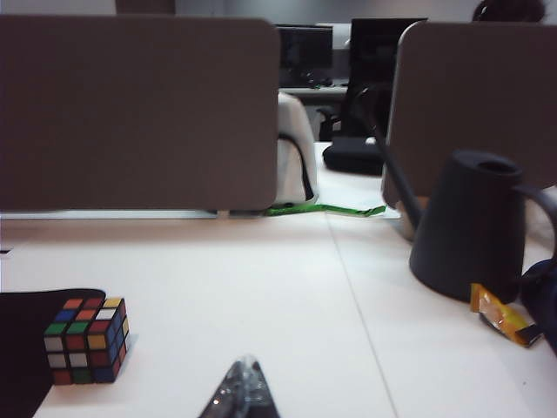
The left/right displacement of the cube relative to the tool tip is 17.5cm left.
The cube appears at a camera distance of 36.3cm.
